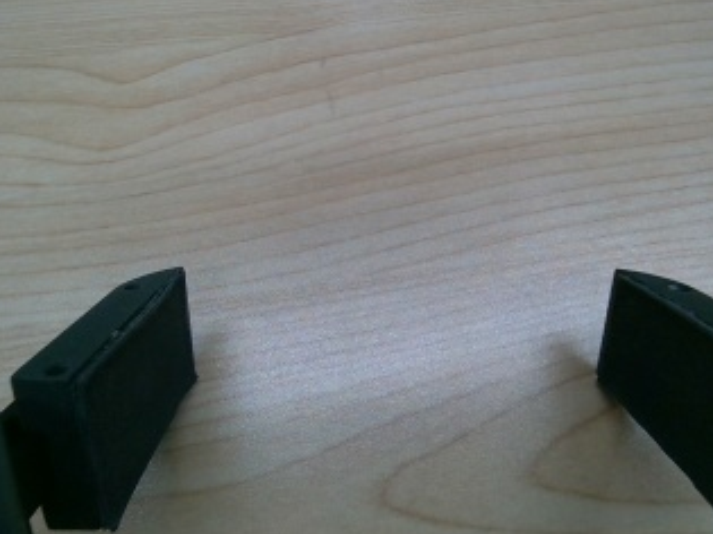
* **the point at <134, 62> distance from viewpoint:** 15.3 cm
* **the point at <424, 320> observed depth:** 11.6 cm
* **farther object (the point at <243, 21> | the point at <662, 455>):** the point at <243, 21>
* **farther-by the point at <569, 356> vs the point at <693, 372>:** 4.1 cm
